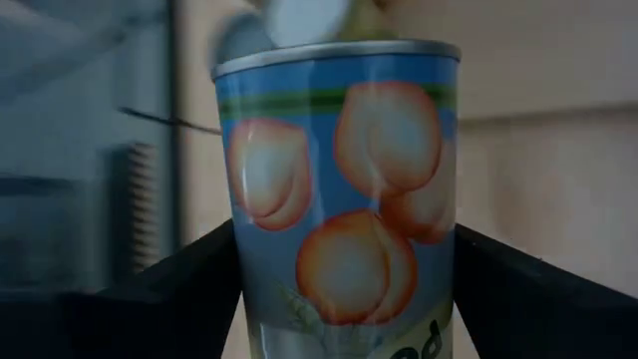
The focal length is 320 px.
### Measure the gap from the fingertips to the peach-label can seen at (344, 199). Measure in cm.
approximately 4.3 cm

